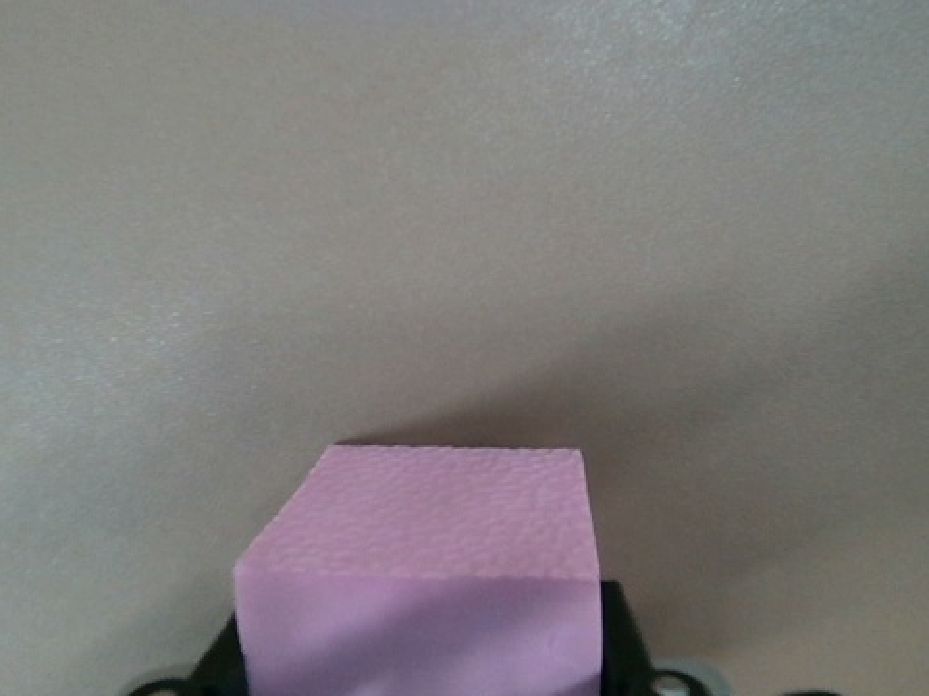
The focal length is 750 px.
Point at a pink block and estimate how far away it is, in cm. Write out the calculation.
Location: (419, 606)
Opposite edges: (239, 621), (600, 621)
Size in the image = 600 − 239 = 361 px
Physical size ≈ 5.9 cm
Depth = focal length × physical size ÷ size in the image = 750 × 5.9 ÷ 361 = 12.3 cm
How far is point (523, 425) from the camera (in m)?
0.17
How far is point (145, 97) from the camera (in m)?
0.16
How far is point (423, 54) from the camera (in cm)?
15.7
